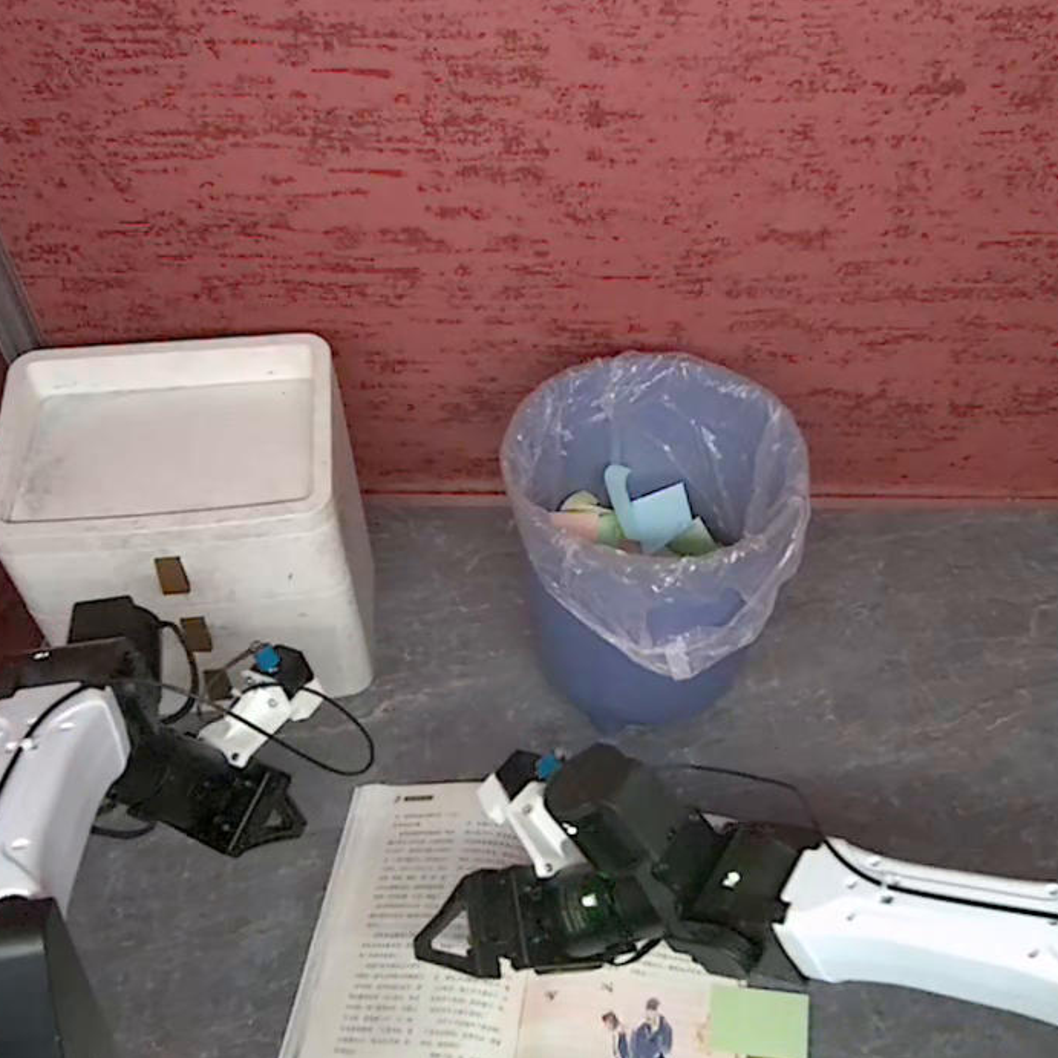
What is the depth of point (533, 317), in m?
1.083
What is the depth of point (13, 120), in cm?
93.6
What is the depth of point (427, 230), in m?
1.006
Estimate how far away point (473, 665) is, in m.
1.093
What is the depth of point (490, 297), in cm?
106.6
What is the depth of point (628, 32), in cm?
86.7
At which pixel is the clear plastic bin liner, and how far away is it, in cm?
(712, 440), 99.2 cm
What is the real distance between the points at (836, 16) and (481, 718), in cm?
66.8
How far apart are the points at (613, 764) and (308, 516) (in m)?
0.370
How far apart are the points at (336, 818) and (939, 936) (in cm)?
60.3
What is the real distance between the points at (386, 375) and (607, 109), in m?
0.358
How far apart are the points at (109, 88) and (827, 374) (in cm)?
70.1
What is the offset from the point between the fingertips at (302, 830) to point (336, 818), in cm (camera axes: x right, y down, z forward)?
-0.4, 1.7, 13.9
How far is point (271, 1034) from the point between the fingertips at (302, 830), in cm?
16.4
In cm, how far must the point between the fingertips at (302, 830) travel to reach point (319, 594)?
20.4
